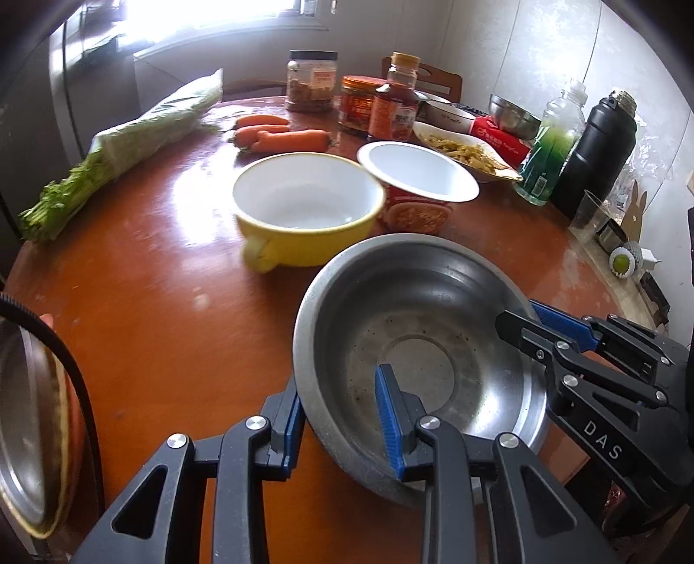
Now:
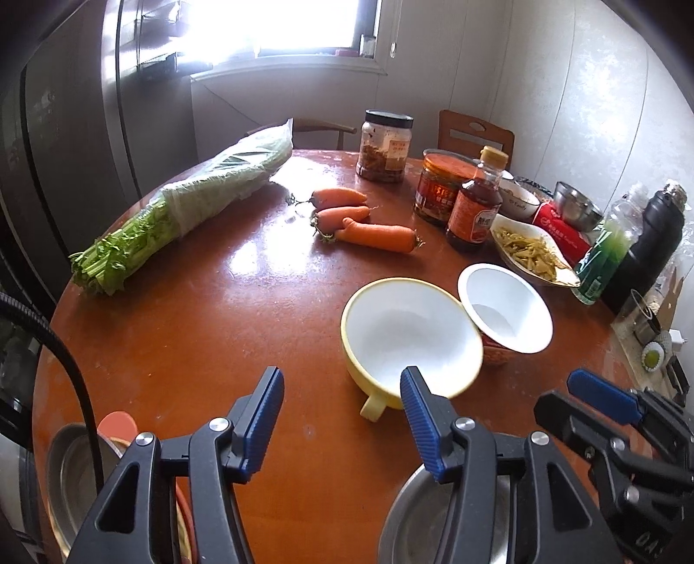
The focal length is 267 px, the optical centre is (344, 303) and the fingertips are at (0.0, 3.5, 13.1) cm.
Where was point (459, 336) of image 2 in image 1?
[361, 191]
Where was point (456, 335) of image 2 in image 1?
[358, 192]
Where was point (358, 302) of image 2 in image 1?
[249, 175]
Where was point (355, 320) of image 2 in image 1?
[245, 189]
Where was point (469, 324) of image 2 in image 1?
[370, 179]
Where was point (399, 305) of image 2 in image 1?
[298, 179]
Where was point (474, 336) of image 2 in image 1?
[376, 187]
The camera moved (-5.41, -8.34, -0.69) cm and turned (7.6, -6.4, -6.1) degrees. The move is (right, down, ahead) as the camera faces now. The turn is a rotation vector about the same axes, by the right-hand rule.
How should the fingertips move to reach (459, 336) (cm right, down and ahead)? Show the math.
Match in image 1: (361, 191)
Lens distortion: too large to triangulate
Estimated depth ≈ 21.0 cm
Right of the camera ≈ 9.7 cm
Down from the camera ≈ 2.8 cm
Offset = (right, down, depth) − fingertips = (9.7, 2.8, 21.0) − (0.0, 3.5, 13.1) = (9.7, -0.7, 7.9) cm
Would the fingertips close on that exact spot? no
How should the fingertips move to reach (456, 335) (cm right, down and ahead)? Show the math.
Match in image 1: (358, 192)
Lens distortion: too large to triangulate
Estimated depth ≈ 21.3 cm
Right of the camera ≈ 9.6 cm
Down from the camera ≈ 2.8 cm
Offset = (right, down, depth) − fingertips = (9.6, 2.8, 21.3) − (0.0, 3.5, 13.1) = (9.6, -0.7, 8.2) cm
Would the fingertips close on that exact spot? no
